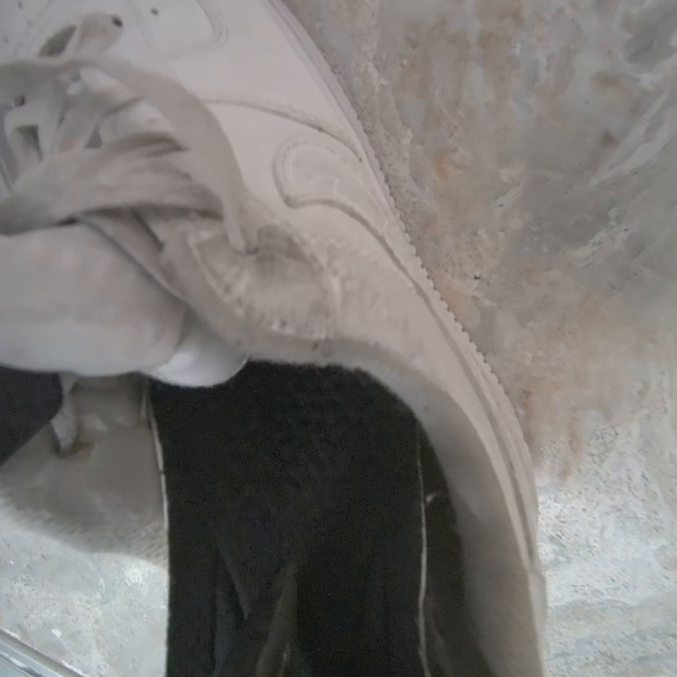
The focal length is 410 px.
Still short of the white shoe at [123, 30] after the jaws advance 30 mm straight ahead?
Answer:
yes
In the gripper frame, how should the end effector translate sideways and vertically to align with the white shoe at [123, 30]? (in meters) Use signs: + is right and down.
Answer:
[-0.060, -0.109]
